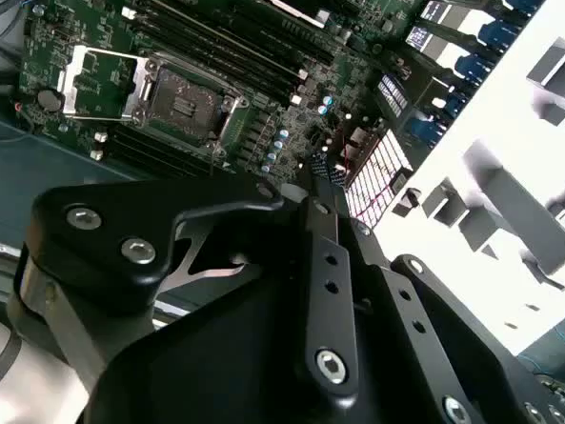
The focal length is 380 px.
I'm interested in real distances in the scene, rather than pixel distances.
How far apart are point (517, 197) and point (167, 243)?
0.360 m

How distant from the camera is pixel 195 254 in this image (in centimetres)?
10.3

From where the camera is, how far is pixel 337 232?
0.111 m

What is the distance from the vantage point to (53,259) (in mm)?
70

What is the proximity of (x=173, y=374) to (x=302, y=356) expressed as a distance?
2.0cm

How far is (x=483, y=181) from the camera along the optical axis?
0.389 meters

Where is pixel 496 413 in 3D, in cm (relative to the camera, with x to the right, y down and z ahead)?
(4.5, 4.2, 7.8)

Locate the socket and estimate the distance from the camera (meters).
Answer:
(190, 95), 0.338 meters

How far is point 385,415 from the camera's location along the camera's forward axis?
0.221ft

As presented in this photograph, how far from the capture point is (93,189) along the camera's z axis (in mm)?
84

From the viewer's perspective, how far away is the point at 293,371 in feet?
0.203

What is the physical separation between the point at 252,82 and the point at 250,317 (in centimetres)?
29.0

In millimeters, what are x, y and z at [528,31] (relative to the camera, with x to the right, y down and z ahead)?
(112, -82, 167)

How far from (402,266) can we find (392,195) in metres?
0.122

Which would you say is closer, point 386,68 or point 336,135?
point 386,68

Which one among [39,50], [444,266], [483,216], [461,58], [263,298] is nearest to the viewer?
[263,298]

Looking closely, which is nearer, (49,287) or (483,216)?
(49,287)

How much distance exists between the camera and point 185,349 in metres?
0.063
